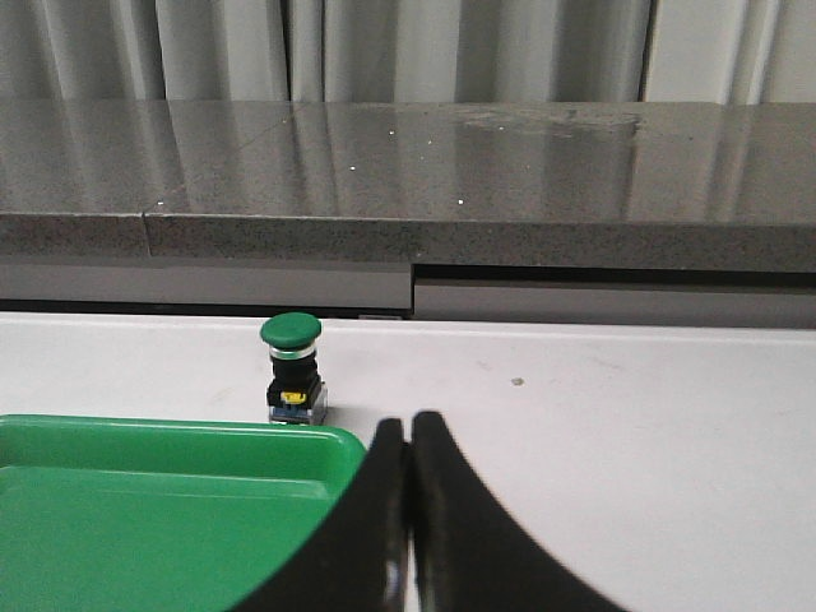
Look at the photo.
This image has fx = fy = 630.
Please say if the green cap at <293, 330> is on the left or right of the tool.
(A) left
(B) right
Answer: A
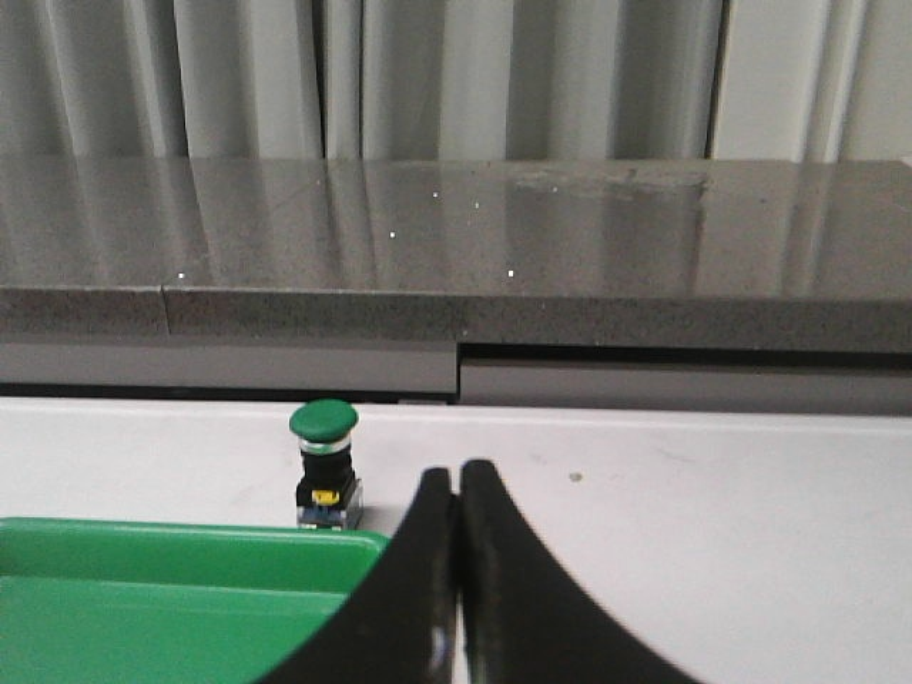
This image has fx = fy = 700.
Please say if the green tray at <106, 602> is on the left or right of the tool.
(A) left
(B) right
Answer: A
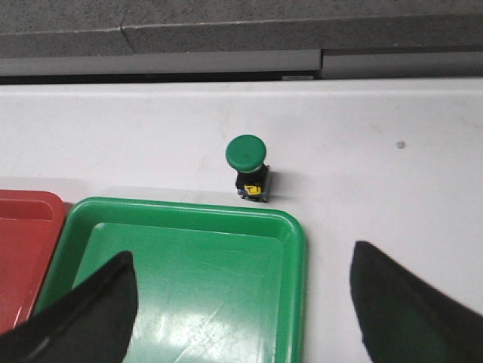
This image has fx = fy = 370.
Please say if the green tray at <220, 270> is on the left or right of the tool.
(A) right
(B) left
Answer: B
